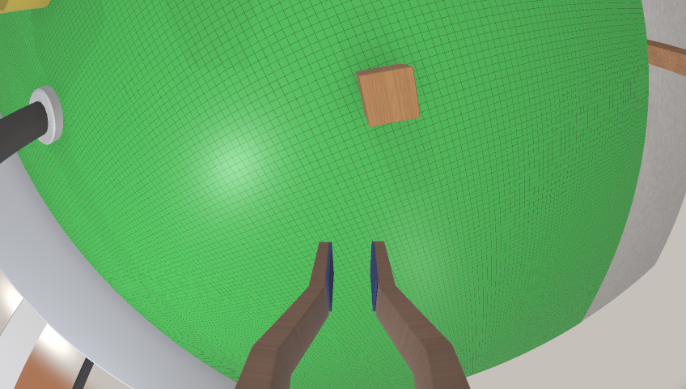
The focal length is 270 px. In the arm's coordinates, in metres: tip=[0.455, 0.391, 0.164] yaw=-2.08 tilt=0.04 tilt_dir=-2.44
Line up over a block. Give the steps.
Block: pixel (388, 94)
Going straight down, the gripper lands at: (344, 149)
Gap right in the image ≈ 0.036 m
Gap up in the image ≈ 0.065 m
Image right, in the arm's axes = (cos(yaw), sin(yaw)) = (cos(-2.08), sin(-2.08)) = (-0.487, -0.873)
Image up, in the arm's axes = (-sin(yaw), cos(yaw)) = (0.873, -0.487)
Move = gap right · image right + gap up · image up = 0.036 · (-0.487, -0.873) + 0.065 · (0.873, -0.487) = (0.039, -0.063) m
New position = tip + move = (0.455, 0.391) + (0.039, -0.063) = (0.494, 0.328) m
Distance to move = √(0.039² + (-0.063)²) = 0.074 m
Lined up already (within 0.02 m)? 0.074 ≥ 0.02, so no
